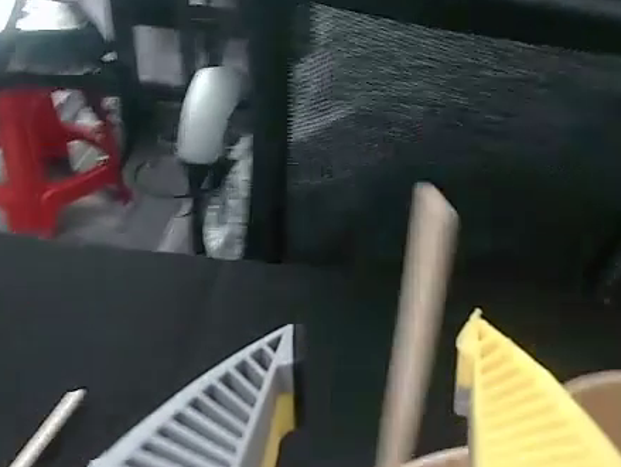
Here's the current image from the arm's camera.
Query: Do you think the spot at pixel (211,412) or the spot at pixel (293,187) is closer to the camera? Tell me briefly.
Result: The spot at pixel (211,412).
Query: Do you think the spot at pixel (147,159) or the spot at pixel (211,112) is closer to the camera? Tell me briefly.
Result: The spot at pixel (211,112).
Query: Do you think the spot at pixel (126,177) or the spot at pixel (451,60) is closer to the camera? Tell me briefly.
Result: The spot at pixel (451,60).
